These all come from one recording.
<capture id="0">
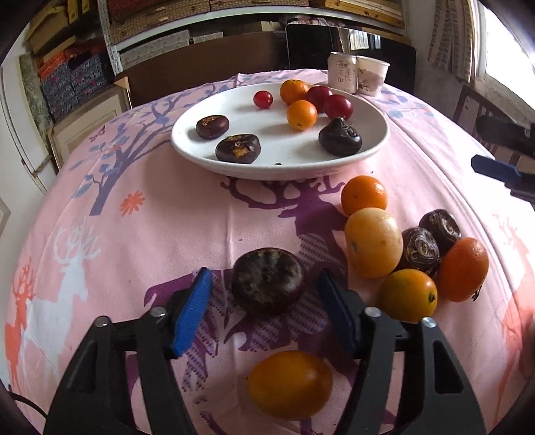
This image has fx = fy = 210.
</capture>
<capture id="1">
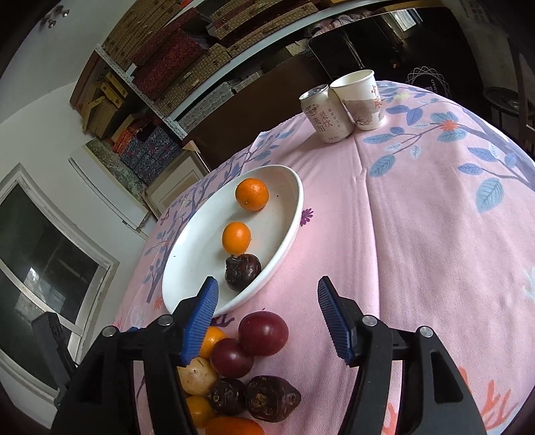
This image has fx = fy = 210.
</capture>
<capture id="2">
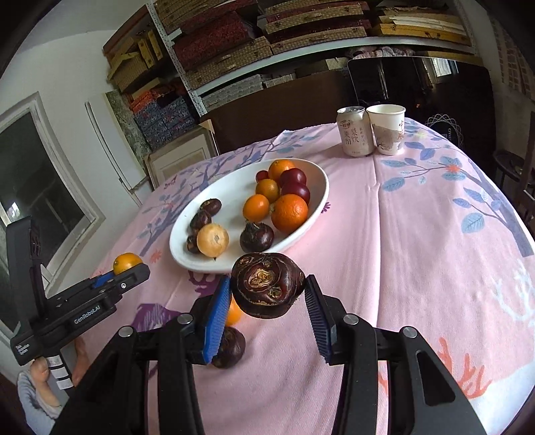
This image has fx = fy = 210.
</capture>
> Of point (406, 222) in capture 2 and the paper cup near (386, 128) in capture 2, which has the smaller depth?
point (406, 222) in capture 2
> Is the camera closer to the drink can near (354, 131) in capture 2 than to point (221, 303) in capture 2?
no
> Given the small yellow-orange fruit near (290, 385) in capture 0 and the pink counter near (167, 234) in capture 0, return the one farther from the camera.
pink counter
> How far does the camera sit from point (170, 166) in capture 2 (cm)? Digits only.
129.6
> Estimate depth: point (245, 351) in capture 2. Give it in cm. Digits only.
16.6
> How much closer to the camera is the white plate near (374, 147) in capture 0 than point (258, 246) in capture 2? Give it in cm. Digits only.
8.3
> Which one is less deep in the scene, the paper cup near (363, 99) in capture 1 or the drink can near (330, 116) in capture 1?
paper cup
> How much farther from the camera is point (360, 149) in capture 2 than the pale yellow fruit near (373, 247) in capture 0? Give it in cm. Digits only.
23.5
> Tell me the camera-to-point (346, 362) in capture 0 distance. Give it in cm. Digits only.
8.9
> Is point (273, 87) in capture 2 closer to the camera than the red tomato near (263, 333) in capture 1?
no
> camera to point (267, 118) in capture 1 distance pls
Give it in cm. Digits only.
98.4
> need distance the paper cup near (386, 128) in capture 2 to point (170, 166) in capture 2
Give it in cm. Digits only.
138.1
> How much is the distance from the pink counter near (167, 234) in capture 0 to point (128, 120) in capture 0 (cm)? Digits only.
39.9
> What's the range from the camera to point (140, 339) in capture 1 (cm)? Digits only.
6.4
